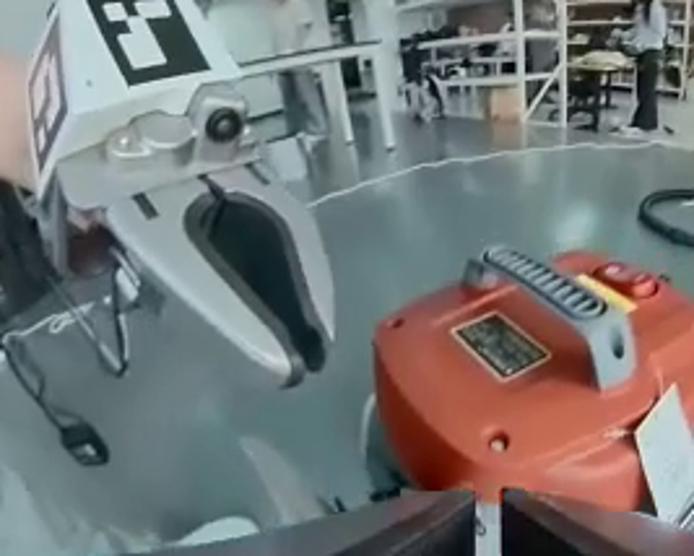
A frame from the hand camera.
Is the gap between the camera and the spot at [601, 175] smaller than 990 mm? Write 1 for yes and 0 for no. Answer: 0
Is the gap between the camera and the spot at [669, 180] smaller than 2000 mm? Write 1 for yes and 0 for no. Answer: 1
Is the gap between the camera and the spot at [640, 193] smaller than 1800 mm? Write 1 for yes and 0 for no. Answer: 1
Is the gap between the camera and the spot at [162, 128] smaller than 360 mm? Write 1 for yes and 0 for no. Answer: 1
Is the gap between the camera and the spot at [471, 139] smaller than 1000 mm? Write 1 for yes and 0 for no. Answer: 0
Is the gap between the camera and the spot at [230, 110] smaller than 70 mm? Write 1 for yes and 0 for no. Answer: 0
